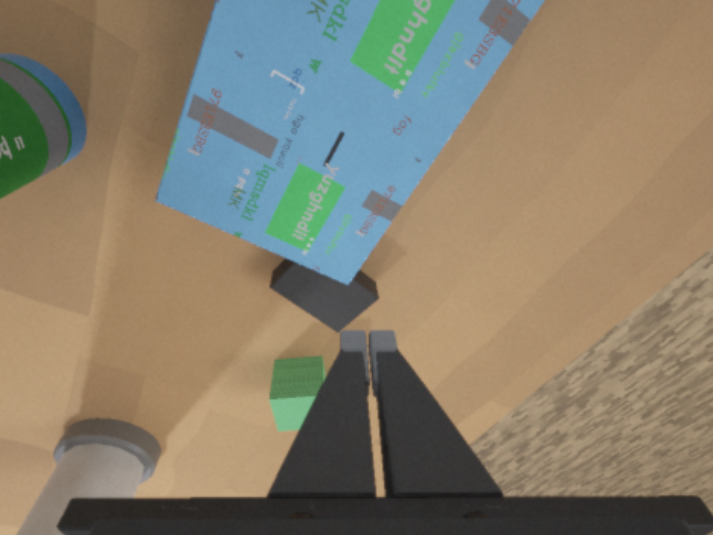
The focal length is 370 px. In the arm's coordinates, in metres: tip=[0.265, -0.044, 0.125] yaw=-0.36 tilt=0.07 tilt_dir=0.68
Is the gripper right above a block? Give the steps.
Block: pixel (294, 389)
Going straight down, the gripper lands at: (352, 243)
Offset right in the image ~ -0.038 m
Offset up in the image ~ -0.143 m
Image right, in the arm's axes = (cos(yaw), sin(yaw)) = (cos(-0.36), sin(-0.36)) = (0.936, -0.352)
Image up, in the arm's axes = (-sin(yaw), cos(yaw)) = (0.352, 0.936)
Move = offset right * image right + offset up * image up = -0.038 * (0.936, -0.352) + (-0.143) * (0.352, 0.936) = (-0.086, -0.120) m
Goal = tip + move = (0.265, -0.044) + (-0.086, -0.120) = (0.179, -0.164) m
Length of the move = sqrt((-0.086)**2 + (-0.120)**2) = 0.148 m
Lined up (within 0.02 m)? 0.148 >= 0.02, so no
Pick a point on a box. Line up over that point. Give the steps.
Box: pixel (325, 293)
Going straight down, the gripper lands at: (352, 243)
Offset right in the image ~ -0.014 m
Offset up in the image ~ -0.061 m
Image right, in the arm's axes = (cos(yaw), sin(yaw)) = (cos(-0.36), sin(-0.36)) = (0.936, -0.352)
Image up, in the arm's axes = (-sin(yaw), cos(yaw)) = (0.352, 0.936)
Move = offset right * image right + offset up * image up = -0.014 * (0.936, -0.352) + (-0.061) * (0.352, 0.936) = (-0.035, -0.052) m
Goal = tip + move = (0.265, -0.044) + (-0.035, -0.052) = (0.230, -0.096) m
Length of the move = sqrt((-0.035)**2 + (-0.052)**2) = 0.063 m
Lined up before the move (within 0.02 m)? 0.063 >= 0.02, so no
